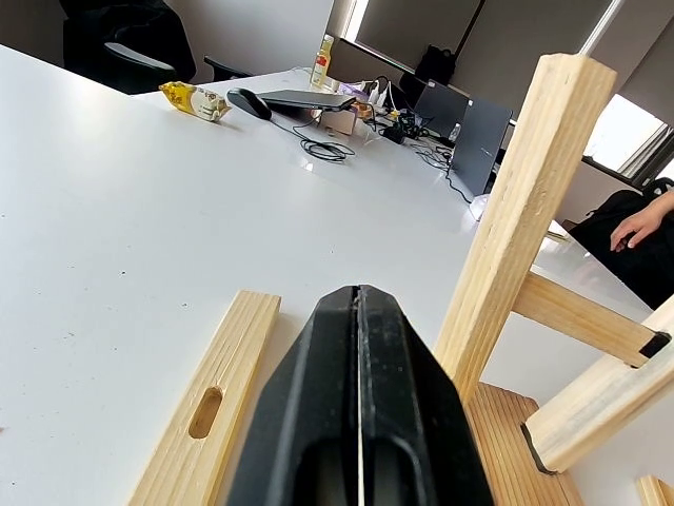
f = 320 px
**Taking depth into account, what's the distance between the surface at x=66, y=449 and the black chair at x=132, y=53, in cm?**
~129.5 cm

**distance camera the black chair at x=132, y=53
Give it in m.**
~1.015 m

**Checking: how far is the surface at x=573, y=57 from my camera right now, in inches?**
~5.0 in

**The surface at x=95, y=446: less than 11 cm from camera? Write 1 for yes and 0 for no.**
0

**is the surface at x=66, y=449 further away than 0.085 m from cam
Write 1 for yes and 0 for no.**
1

